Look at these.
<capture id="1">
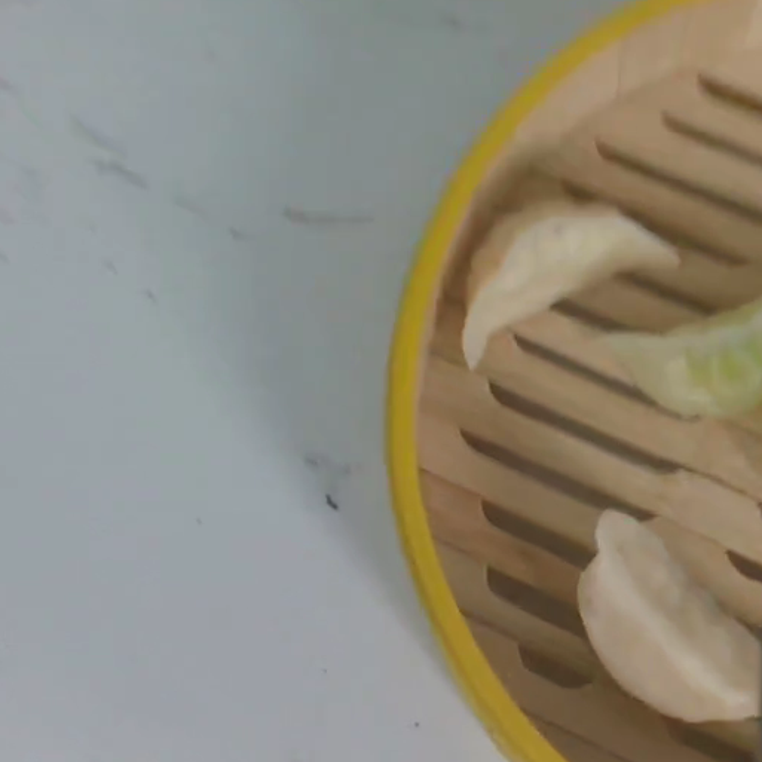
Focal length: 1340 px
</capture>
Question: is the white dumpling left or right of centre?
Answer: right

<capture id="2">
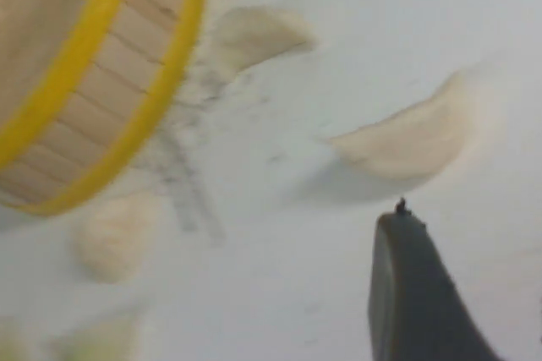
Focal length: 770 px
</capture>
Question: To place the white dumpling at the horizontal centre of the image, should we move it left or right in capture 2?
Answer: left

